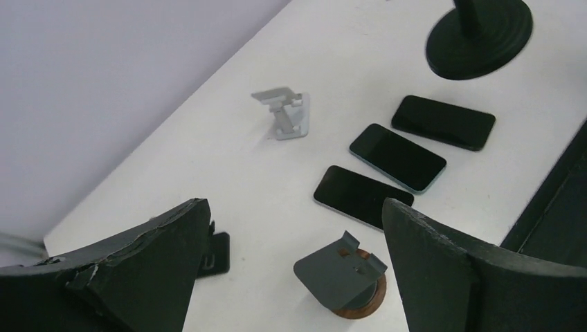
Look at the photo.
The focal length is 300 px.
For a grab at the centre of this view, which way would the grab be too far relative to the black stand at pixel (x=480, y=36), left or right?
left

Of left or right, which half of the picture lacks the black phone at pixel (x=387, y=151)?
left

